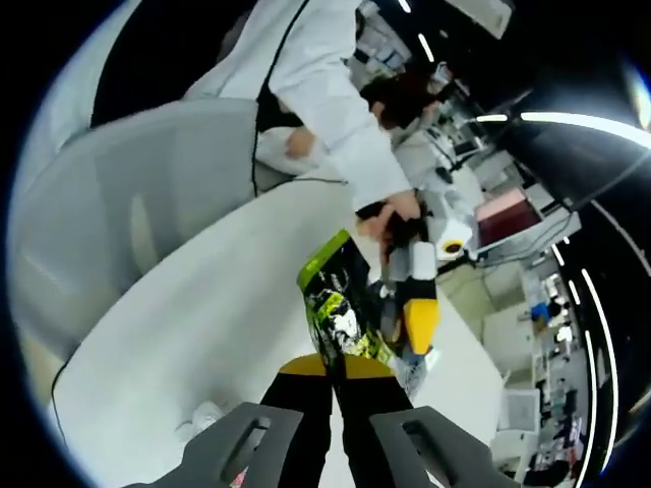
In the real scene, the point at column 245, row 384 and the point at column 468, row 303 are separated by 2.843 m, point to point.
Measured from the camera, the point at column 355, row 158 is 0.235 m away.
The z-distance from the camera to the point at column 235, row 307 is 0.266 m.
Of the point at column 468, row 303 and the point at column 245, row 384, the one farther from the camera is the point at column 468, row 303.
